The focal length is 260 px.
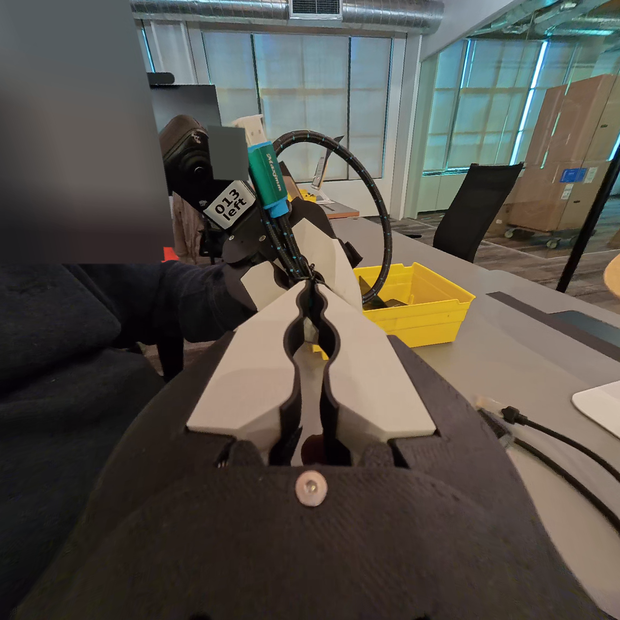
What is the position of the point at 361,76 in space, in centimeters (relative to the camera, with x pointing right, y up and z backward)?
(86.1, 388.5, -432.0)

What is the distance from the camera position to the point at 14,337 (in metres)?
0.187

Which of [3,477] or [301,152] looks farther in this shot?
[301,152]

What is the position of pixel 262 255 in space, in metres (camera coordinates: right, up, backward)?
(-0.037, 0.043, -0.204)

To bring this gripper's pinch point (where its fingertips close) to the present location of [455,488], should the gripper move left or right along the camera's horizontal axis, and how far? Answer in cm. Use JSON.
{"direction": "right", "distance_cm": 2.9}

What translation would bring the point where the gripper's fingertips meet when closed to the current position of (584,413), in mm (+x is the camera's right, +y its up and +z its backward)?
(376, -157, -203)

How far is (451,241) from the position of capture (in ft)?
4.403

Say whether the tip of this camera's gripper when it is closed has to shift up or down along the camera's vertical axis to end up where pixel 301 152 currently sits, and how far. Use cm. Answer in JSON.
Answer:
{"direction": "up", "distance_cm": 278.9}

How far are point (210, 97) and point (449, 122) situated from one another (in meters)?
4.164

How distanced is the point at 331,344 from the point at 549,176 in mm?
4279

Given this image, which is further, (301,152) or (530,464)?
(301,152)

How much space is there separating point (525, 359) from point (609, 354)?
152 mm

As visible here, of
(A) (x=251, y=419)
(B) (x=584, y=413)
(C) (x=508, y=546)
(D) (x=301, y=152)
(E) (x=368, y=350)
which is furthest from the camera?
(D) (x=301, y=152)

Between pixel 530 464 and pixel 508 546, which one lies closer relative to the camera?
pixel 508 546

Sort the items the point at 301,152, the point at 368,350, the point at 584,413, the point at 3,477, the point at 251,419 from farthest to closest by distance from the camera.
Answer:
the point at 301,152 > the point at 584,413 > the point at 3,477 > the point at 368,350 > the point at 251,419

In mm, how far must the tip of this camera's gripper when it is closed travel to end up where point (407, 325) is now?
362

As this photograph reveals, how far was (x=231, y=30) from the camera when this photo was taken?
3744 millimetres

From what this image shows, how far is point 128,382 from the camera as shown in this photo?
24.3 cm

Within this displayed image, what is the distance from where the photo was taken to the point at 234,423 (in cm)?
6.5

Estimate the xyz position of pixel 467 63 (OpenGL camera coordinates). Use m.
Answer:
(2.625, 4.097, -4.328)

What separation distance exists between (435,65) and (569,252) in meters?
3.554

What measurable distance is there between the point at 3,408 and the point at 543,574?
0.257m

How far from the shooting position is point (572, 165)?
2750mm

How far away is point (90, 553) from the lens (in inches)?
1.74

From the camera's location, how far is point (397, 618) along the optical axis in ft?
0.119

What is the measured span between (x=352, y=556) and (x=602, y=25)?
265.62 inches

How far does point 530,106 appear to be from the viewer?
449.0cm
